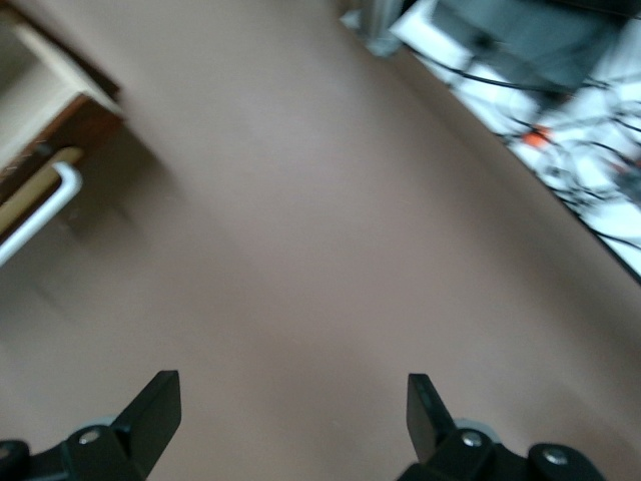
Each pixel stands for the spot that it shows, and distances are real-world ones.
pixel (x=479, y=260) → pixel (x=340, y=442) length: 330 millimeters.
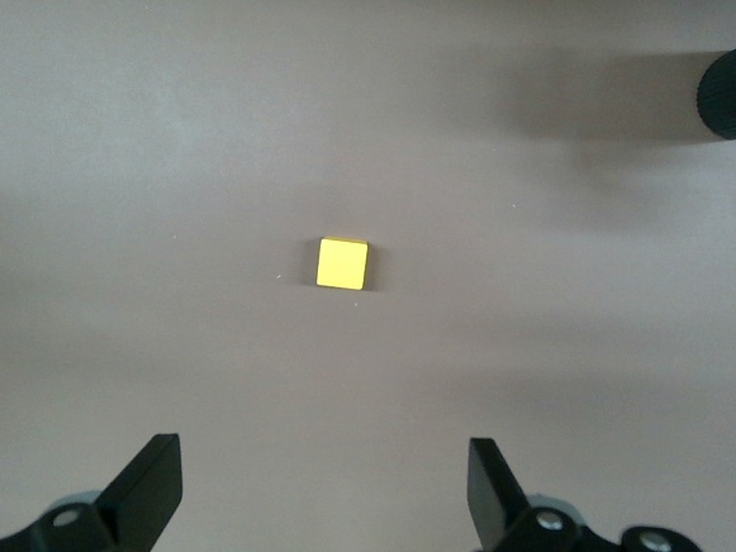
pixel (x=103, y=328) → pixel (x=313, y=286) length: 262 millimeters.
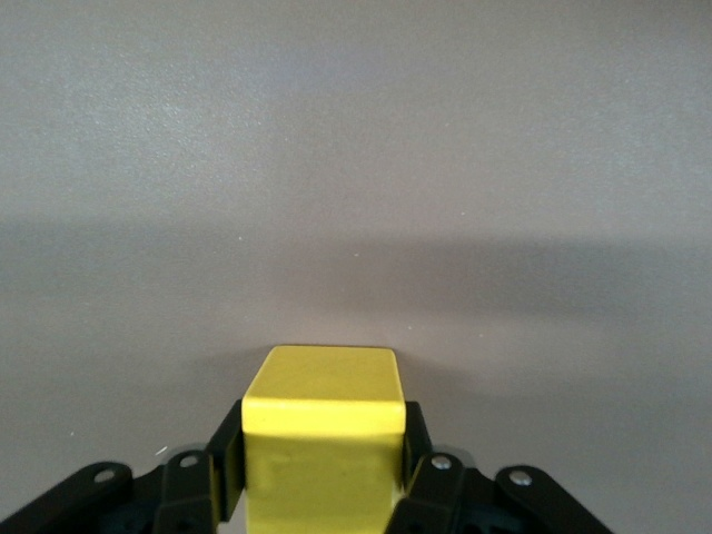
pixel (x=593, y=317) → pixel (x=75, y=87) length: 217 millimeters.
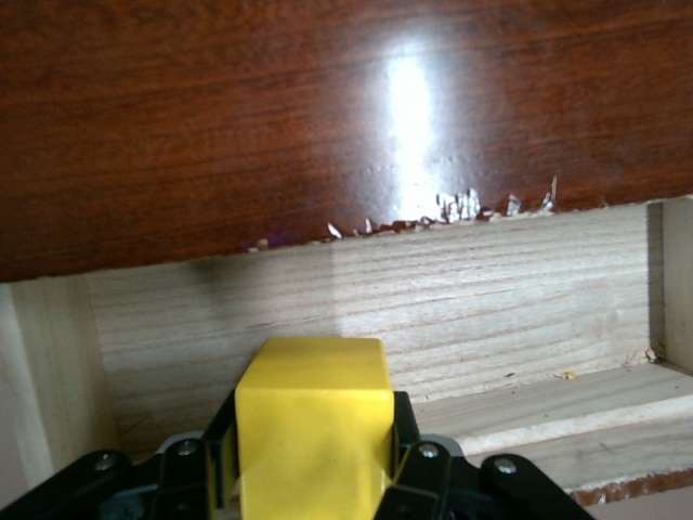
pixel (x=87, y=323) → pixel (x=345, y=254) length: 126 millimeters.
